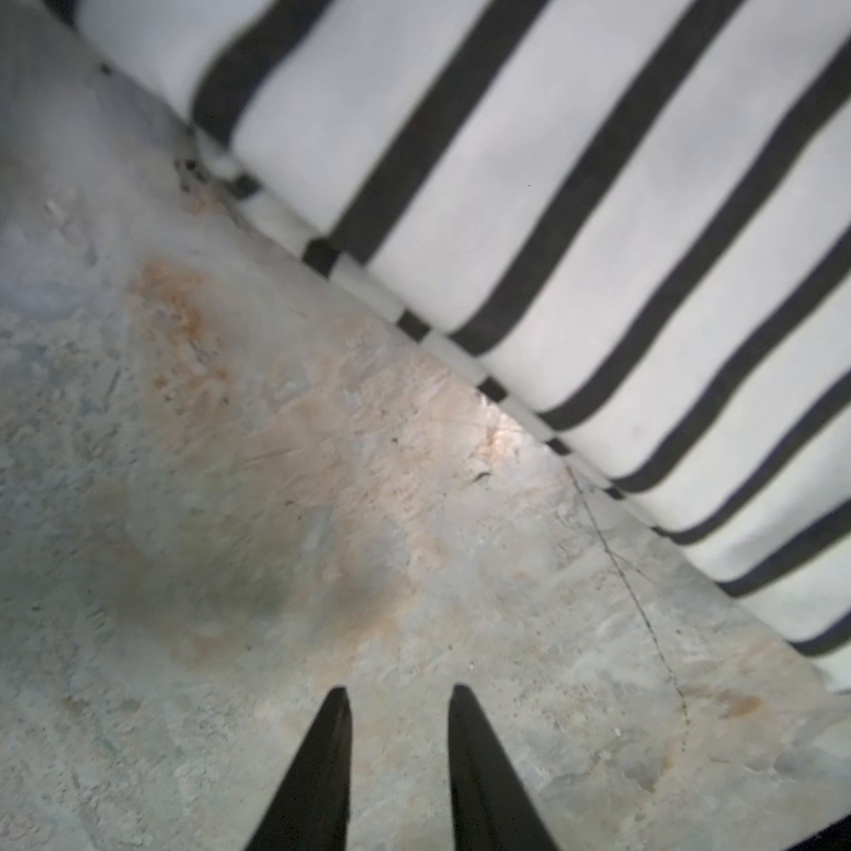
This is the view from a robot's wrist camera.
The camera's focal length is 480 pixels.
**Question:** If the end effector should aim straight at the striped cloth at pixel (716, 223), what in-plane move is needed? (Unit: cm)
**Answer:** Move 4.6 centimeters to the right and 8.3 centimeters up.

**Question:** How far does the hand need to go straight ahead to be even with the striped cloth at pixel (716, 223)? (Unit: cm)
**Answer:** Around 1.0 centimeters to go.

